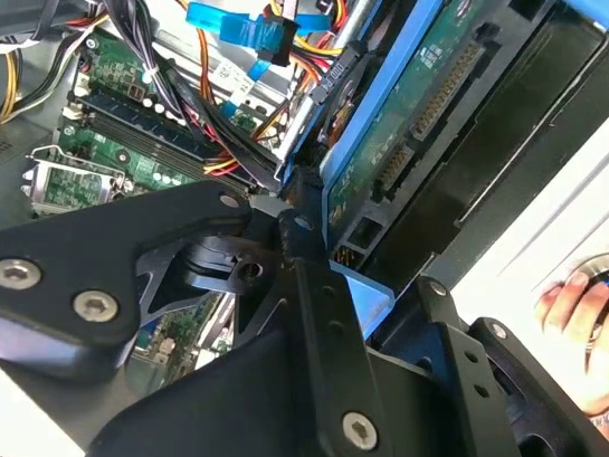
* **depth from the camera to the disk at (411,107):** 10.9 cm
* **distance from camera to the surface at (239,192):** 11.5 cm
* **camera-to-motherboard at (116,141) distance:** 34.4 cm
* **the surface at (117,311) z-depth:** 6.7 cm
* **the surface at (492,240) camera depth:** 20.0 cm
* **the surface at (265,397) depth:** 6.8 cm
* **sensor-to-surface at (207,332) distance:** 35.4 cm
